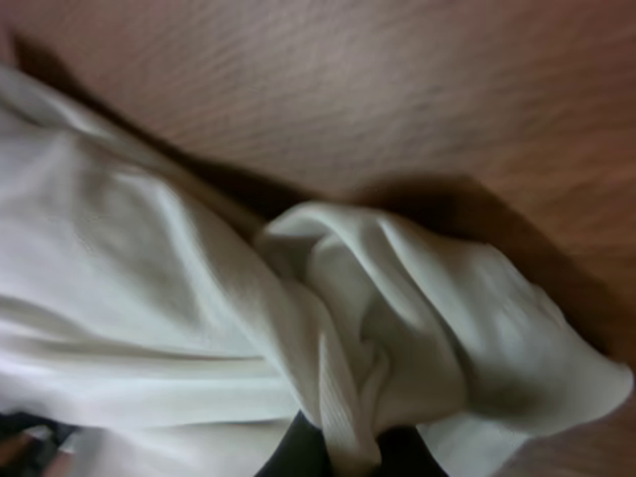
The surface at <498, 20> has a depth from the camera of 6 cm.
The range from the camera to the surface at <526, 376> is 8 cm.
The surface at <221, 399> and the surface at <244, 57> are 9 cm apart.
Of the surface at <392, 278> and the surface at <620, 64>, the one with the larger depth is the surface at <392, 278>.
